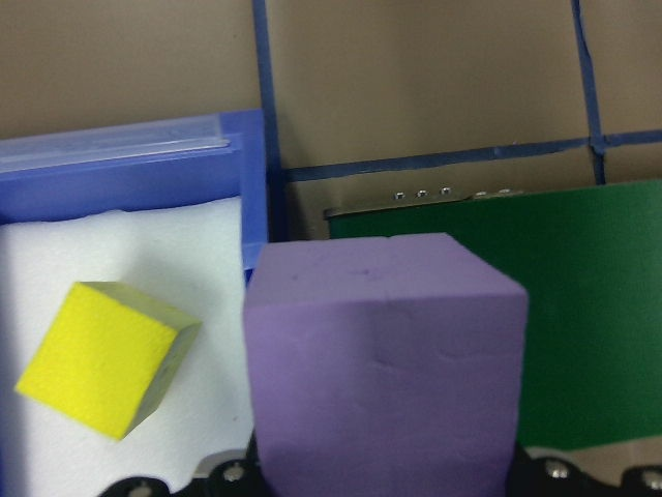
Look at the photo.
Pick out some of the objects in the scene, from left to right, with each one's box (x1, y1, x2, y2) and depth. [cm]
blue plastic bin: [0, 110, 268, 280]; 27.9 cm
white paper towel: [0, 198, 252, 497]; 30.4 cm
yellow foam cube: [16, 282, 202, 440]; 24.0 cm
green board: [329, 181, 662, 449]; 28.2 cm

